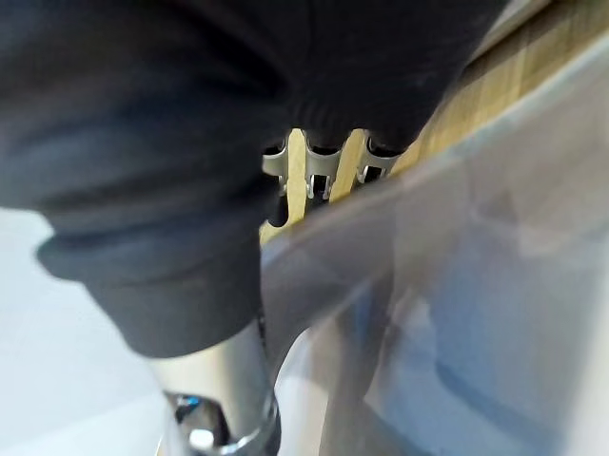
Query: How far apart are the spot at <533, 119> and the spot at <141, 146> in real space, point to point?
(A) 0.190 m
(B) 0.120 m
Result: B
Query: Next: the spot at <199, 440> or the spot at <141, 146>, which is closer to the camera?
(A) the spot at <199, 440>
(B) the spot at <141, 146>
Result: B
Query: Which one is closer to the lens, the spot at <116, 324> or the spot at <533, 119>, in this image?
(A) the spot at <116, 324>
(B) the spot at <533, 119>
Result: A
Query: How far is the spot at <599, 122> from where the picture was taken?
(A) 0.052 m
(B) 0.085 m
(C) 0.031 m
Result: B
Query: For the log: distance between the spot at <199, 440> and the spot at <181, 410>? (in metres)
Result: 0.009 m
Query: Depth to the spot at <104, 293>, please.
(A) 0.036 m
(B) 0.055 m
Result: B
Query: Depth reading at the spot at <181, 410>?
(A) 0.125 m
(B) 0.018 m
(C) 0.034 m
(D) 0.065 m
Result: D
